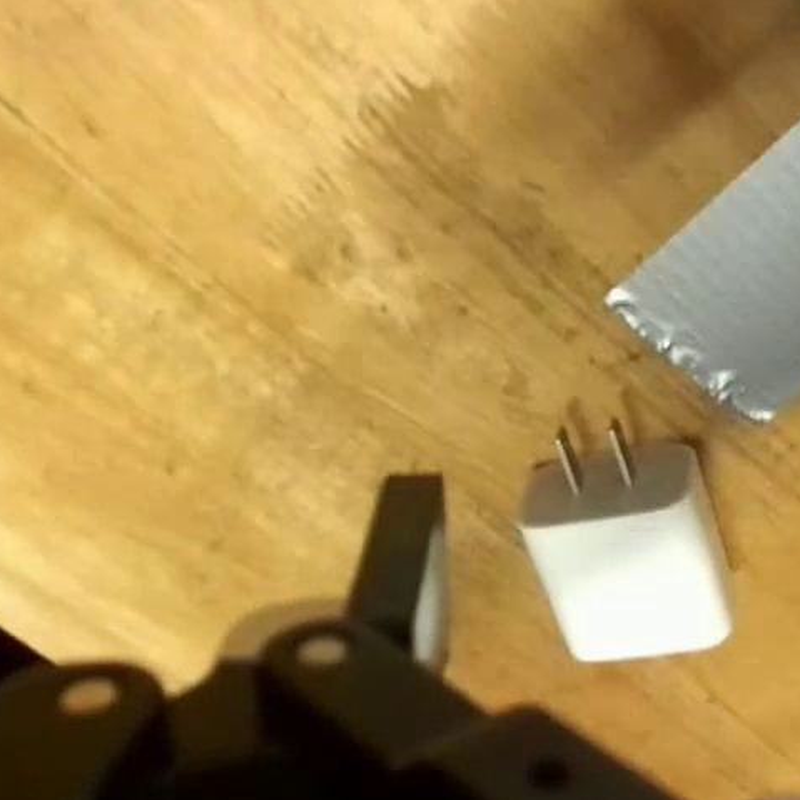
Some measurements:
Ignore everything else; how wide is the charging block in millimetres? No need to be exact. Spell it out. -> Forty-four millimetres
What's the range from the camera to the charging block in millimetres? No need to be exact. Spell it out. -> Two hundred eighty-one millimetres
